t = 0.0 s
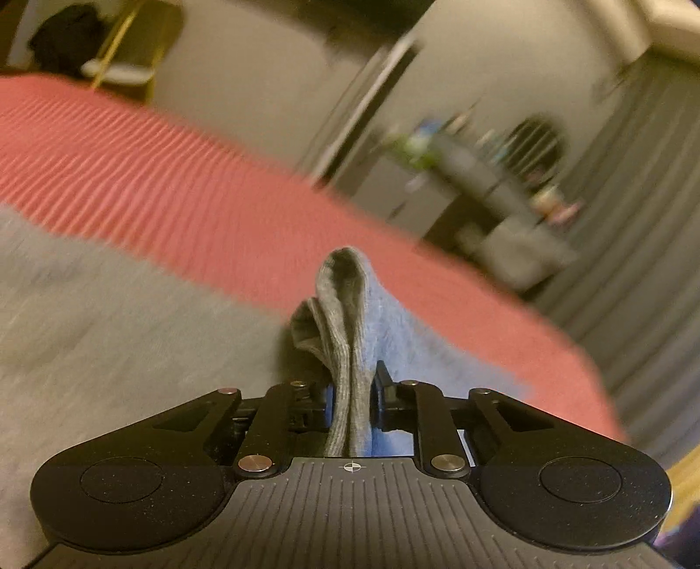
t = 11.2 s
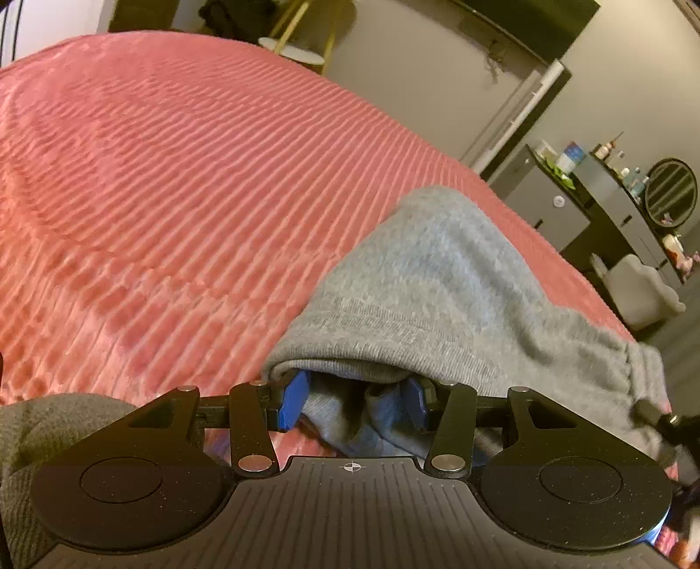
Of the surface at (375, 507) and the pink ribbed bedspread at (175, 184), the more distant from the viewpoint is the pink ribbed bedspread at (175, 184).
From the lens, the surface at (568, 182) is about 126cm away.
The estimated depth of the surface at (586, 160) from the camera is 126cm.
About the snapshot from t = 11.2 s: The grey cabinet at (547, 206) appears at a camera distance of 127cm.
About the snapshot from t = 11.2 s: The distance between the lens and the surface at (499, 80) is 134cm.
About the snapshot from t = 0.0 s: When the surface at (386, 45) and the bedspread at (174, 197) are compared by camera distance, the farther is the surface at (386, 45).
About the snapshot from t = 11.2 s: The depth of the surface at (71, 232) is 15cm.
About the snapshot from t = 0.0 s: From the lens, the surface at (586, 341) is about 129cm away.
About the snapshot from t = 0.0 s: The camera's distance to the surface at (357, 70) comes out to 139cm.
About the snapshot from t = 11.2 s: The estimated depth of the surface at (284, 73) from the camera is 50cm.
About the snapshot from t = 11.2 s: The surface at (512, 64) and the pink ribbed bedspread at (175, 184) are 179cm apart.
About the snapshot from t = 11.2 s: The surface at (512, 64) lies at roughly 125cm from the camera.
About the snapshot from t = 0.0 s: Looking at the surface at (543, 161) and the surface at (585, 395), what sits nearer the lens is the surface at (585, 395).
